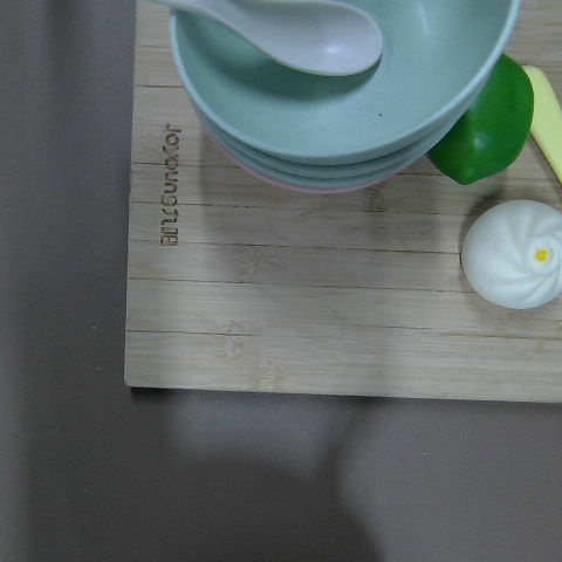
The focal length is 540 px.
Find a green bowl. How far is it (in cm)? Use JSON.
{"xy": [444, 46], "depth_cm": 23.7}
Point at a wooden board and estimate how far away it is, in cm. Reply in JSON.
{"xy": [285, 292], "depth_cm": 31.9}
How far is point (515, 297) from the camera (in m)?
0.292
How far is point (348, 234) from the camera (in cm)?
31.9
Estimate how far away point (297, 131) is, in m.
0.255
